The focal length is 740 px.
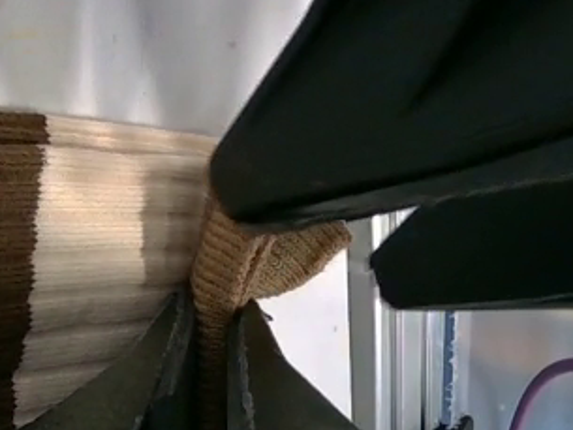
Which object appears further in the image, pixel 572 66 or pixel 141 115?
pixel 141 115

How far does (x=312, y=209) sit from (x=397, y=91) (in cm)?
2.0

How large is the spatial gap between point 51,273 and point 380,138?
60mm

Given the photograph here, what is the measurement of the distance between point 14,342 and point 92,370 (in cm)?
2.1

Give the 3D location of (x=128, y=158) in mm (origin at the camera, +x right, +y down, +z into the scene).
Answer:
(-29, -10, 134)

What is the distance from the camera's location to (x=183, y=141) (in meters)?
0.15

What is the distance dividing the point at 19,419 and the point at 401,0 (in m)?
0.09

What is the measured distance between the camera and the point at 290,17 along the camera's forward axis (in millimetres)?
176

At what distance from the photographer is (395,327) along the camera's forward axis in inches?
10.43

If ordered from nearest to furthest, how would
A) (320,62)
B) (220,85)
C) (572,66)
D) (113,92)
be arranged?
(572,66) → (320,62) → (113,92) → (220,85)

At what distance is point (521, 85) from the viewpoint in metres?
0.08

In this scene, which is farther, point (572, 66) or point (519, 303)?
point (519, 303)

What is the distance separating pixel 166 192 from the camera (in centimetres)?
14.4

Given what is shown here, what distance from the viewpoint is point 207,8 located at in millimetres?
148

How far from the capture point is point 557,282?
5.18 inches

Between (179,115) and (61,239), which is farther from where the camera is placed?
(179,115)

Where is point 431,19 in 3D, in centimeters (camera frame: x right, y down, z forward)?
(1.8, -2.5, 9.4)

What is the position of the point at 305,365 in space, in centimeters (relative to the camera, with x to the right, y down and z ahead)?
(0.5, 4.3, 21.0)

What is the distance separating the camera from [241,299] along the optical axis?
13.5 centimetres

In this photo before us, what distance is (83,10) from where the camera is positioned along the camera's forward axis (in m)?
0.12

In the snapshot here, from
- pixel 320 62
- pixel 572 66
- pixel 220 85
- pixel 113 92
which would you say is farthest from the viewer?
pixel 220 85

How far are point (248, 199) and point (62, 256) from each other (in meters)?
0.04
